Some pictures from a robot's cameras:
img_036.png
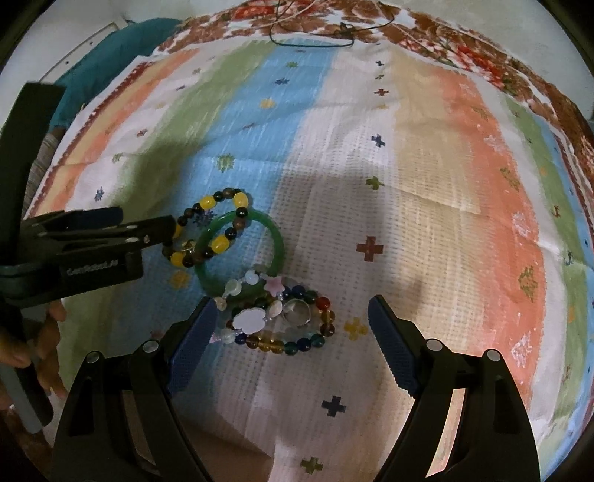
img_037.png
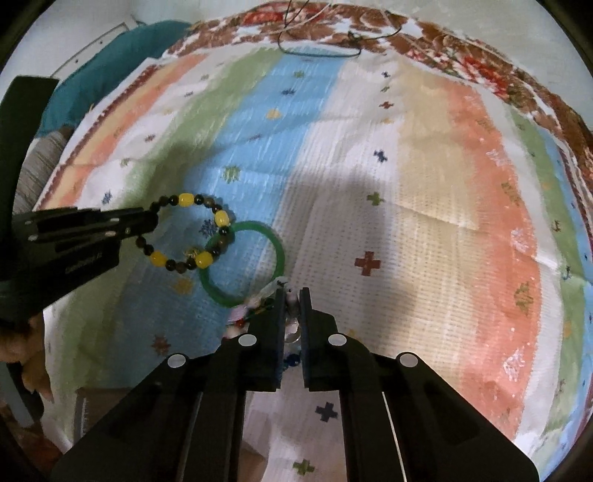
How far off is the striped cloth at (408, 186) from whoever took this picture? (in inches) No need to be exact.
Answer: Approximately 8in.
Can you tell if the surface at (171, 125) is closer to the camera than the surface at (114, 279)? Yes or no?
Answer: No.
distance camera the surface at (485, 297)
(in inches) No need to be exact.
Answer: Approximately 6in.
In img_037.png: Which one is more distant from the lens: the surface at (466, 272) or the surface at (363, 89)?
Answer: The surface at (363, 89).
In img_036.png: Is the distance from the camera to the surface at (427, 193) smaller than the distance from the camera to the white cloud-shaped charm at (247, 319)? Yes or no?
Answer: No.
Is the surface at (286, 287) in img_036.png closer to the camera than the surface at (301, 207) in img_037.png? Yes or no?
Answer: Yes.
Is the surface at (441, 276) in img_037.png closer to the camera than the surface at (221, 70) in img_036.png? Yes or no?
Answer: Yes.
